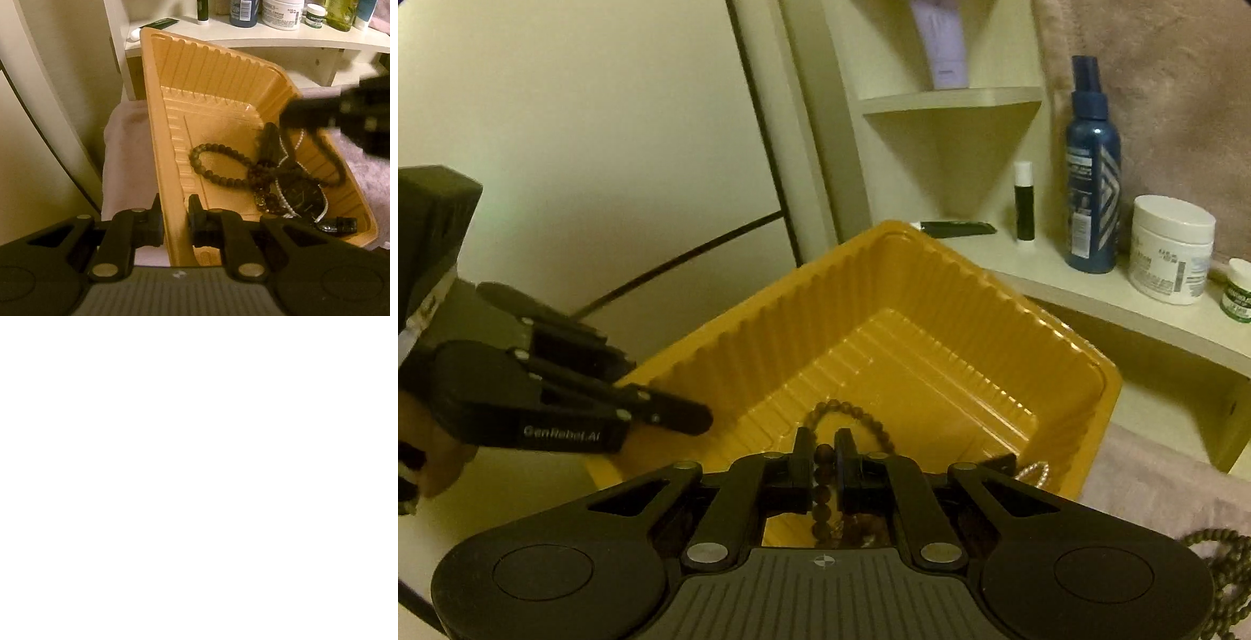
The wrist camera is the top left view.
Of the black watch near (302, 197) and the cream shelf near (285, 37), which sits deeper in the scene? the cream shelf
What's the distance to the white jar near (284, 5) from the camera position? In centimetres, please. around 28.7 cm
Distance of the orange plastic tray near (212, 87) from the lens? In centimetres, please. around 31.1 cm
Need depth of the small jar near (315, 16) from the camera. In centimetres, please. around 31.7 cm
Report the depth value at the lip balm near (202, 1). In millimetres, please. around 294 mm
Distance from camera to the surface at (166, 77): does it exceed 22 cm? yes
